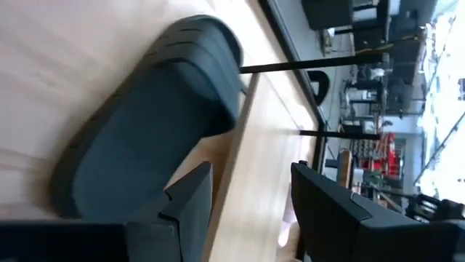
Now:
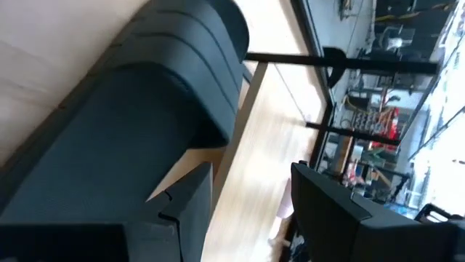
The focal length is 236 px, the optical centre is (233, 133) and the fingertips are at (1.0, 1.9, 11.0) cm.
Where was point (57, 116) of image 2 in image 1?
[109, 102]
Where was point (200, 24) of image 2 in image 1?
[210, 38]
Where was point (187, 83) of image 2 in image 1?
[206, 74]
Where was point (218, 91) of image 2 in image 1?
[227, 85]
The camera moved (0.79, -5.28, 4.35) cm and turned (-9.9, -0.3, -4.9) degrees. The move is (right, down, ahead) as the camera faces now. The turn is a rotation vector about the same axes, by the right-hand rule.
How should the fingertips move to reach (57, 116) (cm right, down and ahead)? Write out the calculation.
Same point in image 1: (109, 102)
Lens distortion: small
With the camera's turn undone = (109, 102) rotated by (9.9, 0.3, 4.9) degrees = (110, 48)
Shift in y = 48 - 116 = -68 px
Pixels from centre = 48 - 133 = -85 px
Depth = (focal length * move down - pixels from centre * move ahead) / shift = (236 * (-5.28) - (-85) * 4.35) / (-68) = (-1246.08 - (-369.75)) / (-68) = -876.33 / (-68) = 12.9 cm
Right of the camera: about -9.8 cm
Down from the camera: about -0.9 cm
Offset = (right, down, depth) - fingertips = (-9.8, -0.9, 12.9) - (1.0, 1.9, 11.0) = (-10.8, -2.8, 1.9) cm
Between the fingers? no
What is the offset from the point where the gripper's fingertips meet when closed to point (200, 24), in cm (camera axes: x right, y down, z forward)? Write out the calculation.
Same point in image 1: (210, 38)
Lens distortion: small
With the camera's turn undone = (210, 38) rotated by (9.9, 0.3, 4.9) degrees = (220, -15)
Shift in y = -15 - 24 = -39 px
Pixels from centre = -15 - 133 = -148 px
Depth = (focal length * move down - pixels from centre * move ahead) / shift = (236 * (-5.28) - (-148) * 4.35) / (-39) = (-1246.08 - (-643.8)) / (-39) = -602.28 / (-39) = 15.4 cm
Right of the camera = (x - centre x) * depth / focal length = (200 - 233) * 15.4 / 236 = -2.2 cm
Down from the camera = (y - centre y) * depth / focal length = (24 - 133) * 15.4 / 236 = -7.1 cm
Offset = (right, down, depth) - fingertips = (-2.2, -7.1, 15.4) - (1.0, 1.9, 11.0) = (-3.2, -9.0, 4.4) cm
Between the fingers? no
